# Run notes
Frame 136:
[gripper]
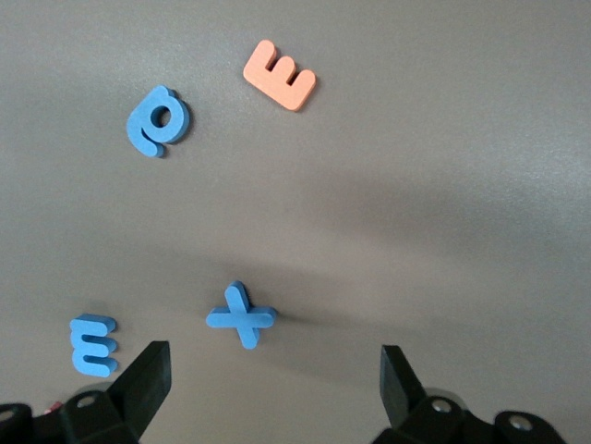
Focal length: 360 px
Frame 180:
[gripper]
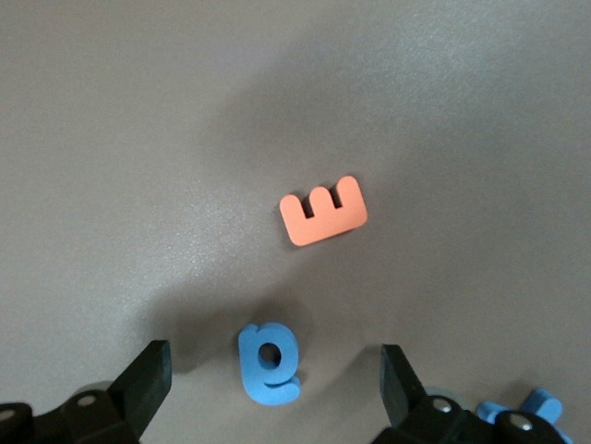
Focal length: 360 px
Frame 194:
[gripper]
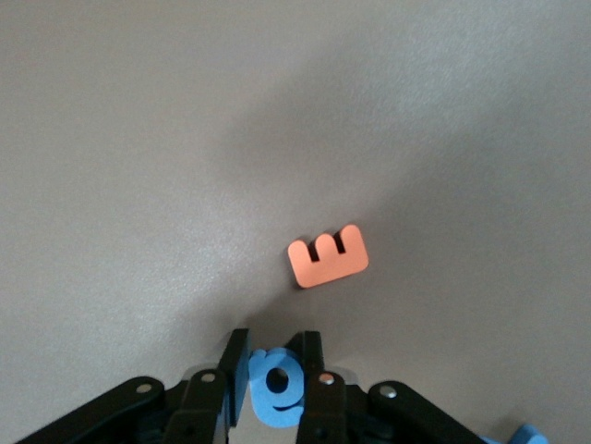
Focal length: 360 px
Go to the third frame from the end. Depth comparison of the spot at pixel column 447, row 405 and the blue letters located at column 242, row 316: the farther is the blue letters located at column 242, row 316.
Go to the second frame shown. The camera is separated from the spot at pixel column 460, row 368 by 154 mm.
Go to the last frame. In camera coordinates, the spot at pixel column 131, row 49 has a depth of 154 mm.
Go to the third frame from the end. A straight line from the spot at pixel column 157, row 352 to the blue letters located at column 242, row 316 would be 64 mm long.
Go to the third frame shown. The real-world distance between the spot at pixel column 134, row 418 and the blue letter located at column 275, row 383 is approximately 70 mm.
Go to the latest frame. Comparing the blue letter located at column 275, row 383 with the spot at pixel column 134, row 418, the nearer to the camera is the spot at pixel column 134, row 418.
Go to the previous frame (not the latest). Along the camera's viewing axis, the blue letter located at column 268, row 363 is 152 mm out.
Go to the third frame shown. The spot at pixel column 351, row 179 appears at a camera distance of 158 mm.
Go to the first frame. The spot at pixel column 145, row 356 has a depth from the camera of 133 mm.
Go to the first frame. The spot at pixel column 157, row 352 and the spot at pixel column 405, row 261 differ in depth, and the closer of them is the spot at pixel column 157, row 352.
